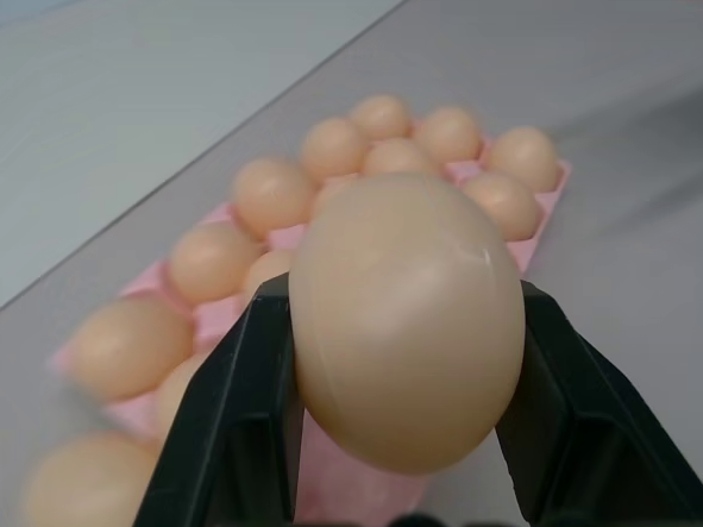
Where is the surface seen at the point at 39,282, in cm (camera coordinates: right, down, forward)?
(-15.8, 1.0, 23.3)

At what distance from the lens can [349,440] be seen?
0.071m

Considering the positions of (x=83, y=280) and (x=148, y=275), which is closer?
(x=148, y=275)

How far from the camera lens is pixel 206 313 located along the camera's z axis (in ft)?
0.578

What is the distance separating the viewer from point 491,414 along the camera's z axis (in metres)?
0.071

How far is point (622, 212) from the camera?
26.2cm

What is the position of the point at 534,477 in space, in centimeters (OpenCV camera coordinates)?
(2.7, 3.2, 6.9)

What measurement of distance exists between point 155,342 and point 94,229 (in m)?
0.134

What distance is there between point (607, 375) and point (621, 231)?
215mm

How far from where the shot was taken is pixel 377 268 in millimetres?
68

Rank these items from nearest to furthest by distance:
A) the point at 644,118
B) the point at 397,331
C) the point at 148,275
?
the point at 397,331
the point at 148,275
the point at 644,118

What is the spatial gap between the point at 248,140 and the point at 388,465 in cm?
29.2

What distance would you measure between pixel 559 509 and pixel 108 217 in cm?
27.1

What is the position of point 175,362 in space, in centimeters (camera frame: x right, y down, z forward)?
(-6.2, 3.5, 16.5)

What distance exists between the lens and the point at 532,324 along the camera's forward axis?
0.249 feet

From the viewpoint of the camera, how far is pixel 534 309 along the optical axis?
0.079 metres

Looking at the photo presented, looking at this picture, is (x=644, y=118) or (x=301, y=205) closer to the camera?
(x=301, y=205)

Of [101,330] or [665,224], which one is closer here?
[101,330]

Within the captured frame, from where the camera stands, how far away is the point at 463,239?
0.071m

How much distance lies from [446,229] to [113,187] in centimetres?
27.4

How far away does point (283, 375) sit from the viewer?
0.214 feet

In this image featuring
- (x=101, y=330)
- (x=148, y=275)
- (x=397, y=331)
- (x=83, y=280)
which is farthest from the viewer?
(x=83, y=280)

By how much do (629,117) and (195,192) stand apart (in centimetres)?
30.6
